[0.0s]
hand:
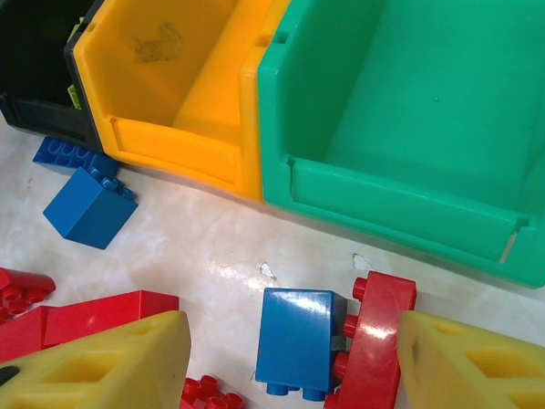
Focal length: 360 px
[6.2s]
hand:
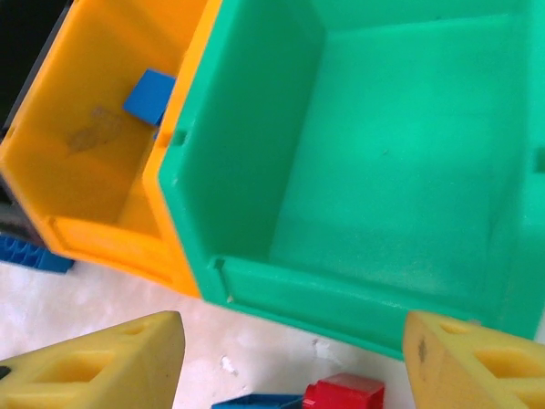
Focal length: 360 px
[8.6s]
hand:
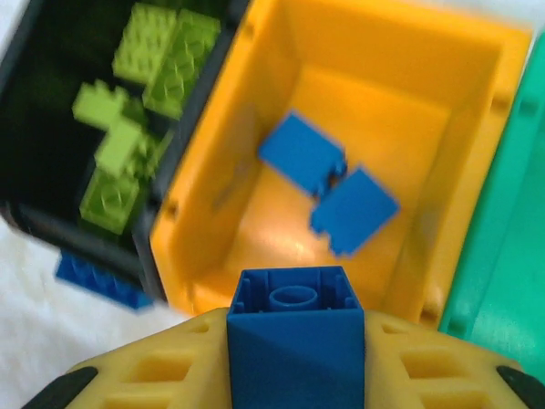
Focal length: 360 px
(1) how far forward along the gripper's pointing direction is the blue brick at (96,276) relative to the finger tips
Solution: 10.9 centimeters
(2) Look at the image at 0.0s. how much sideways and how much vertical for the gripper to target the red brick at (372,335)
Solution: right: 3.1 centimeters; down: 3.9 centimeters
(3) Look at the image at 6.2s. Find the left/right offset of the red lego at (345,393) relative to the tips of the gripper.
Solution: right: 1.8 centimeters
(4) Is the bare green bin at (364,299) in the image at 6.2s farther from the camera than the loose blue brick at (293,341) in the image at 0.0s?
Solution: no
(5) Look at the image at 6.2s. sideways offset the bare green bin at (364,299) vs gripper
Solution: right: 2.4 centimeters
